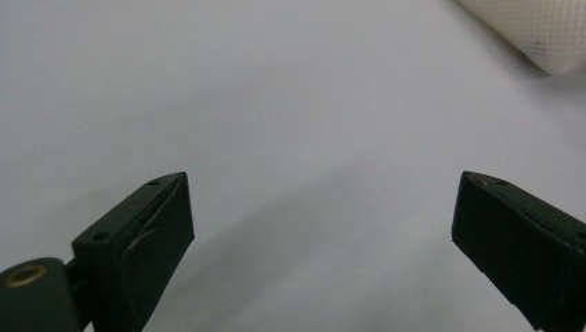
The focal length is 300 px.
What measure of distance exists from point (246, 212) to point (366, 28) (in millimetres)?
165

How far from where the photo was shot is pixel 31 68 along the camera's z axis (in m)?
0.156

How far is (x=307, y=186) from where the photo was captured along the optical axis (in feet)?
0.487

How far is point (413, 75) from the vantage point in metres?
0.199

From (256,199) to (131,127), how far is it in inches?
2.88

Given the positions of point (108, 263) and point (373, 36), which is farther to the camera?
point (373, 36)

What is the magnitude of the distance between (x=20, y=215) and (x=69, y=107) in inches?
2.22

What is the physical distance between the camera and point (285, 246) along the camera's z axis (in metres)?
0.133

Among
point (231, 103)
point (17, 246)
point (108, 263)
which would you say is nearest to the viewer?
point (108, 263)

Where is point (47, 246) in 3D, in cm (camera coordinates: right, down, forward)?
(-9.9, 3.2, 12.0)

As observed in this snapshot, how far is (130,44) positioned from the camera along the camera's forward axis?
0.573 ft

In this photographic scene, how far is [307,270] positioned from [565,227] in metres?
0.090

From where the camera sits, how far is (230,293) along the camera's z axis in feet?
0.398

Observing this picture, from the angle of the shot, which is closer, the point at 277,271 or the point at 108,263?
the point at 108,263

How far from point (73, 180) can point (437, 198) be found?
17.5 centimetres

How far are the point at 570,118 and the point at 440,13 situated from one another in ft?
0.397

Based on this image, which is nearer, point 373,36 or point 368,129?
point 368,129

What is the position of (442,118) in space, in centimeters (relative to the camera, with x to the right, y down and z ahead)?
(9.1, -2.9, 18.2)

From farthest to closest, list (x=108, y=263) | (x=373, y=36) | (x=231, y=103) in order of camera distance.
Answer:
(x=373, y=36) → (x=231, y=103) → (x=108, y=263)

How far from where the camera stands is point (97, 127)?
147 mm

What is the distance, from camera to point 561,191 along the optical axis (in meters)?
0.168

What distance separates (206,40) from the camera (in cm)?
18.6

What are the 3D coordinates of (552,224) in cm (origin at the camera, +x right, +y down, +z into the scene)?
(5.6, 1.3, 6.4)
